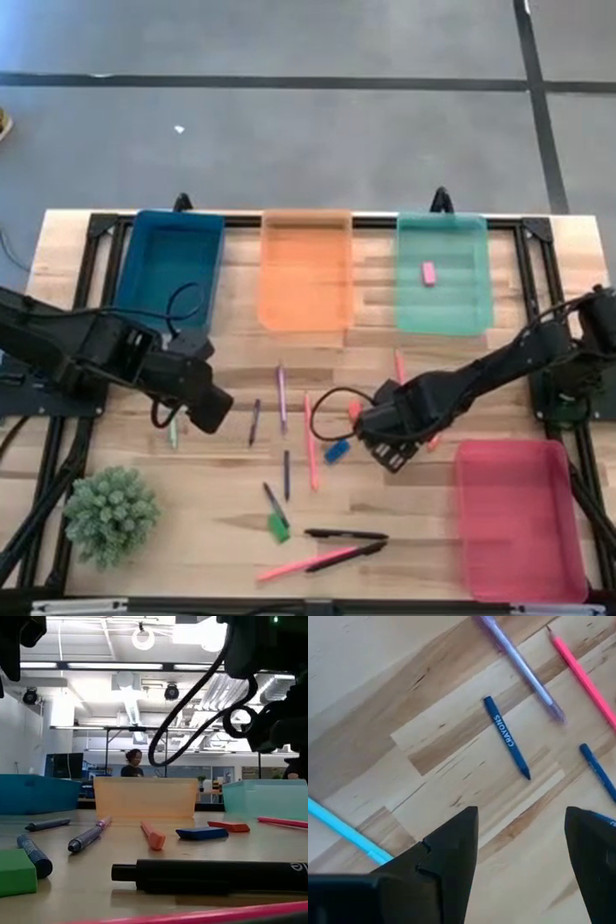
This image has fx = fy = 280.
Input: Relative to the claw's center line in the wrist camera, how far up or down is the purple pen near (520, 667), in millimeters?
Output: Up: 59 mm
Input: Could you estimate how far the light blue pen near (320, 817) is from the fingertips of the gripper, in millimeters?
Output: ~190 mm
